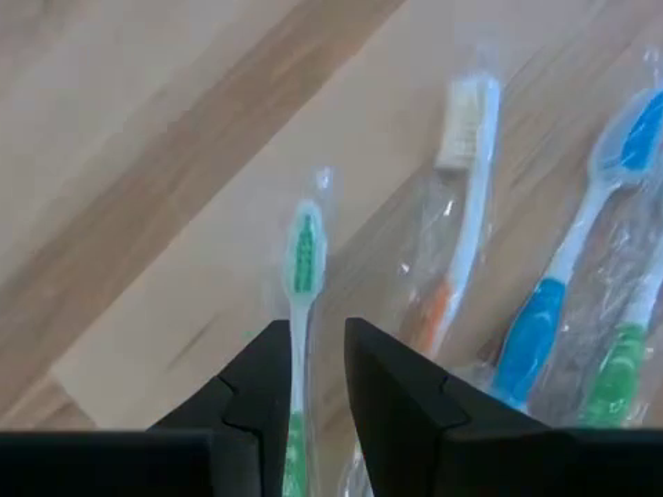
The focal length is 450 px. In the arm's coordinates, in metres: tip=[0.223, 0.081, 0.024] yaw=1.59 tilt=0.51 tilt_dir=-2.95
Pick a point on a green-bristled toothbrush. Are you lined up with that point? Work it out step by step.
Green-bristled toothbrush: pixel (307, 247)
Going straight down, the gripper lands at: (323, 328)
Offset right in the image ≈ -0.005 m
Offset up in the image ≈ 0.025 m
Image right, in the arm's axes = (cos(yaw), sin(yaw)) = (cos(1.59), sin(1.59)) = (-0.019, 1.000)
Image up, in the arm's axes = (-sin(yaw), cos(yaw)) = (-1.000, -0.019)
Move = offset right × image right + offset up × image up = -0.005 × (-0.019, 1.000) + 0.025 × (-1.000, -0.019) = (-0.025, -0.005) m
Goal = tip + move = (0.223, 0.081) + (-0.025, -0.005) = (0.198, 0.076) m
Distance to move = √((-0.025)² + (-0.005)²) = 0.025 m
Lined up (within 0.02 m)? 0.025 ≥ 0.02, so no
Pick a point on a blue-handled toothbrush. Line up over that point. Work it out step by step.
Blue-handled toothbrush: pixel (623, 156)
Going straight down, the gripper lands at: (323, 328)
Offset right in the image ≈ 0.090 m
Offset up in the image ≈ 0.049 m
Image right, in the arm's axes = (cos(yaw), sin(yaw)) = (cos(1.59), sin(1.59)) = (-0.019, 1.000)
Image up, in the arm's axes = (-sin(yaw), cos(yaw)) = (-1.000, -0.019)
Move = offset right × image right + offset up × image up = 0.090 × (-0.019, 1.000) + 0.049 × (-1.000, -0.019) = (-0.051, 0.089) m
Goal = tip + move = (0.223, 0.081) + (-0.051, 0.089) = (0.172, 0.170) m
Distance to move = √((-0.051)² + 0.089²) = 0.103 m
Lined up before moving (within 0.02 m)? 0.103 ≥ 0.02, so no
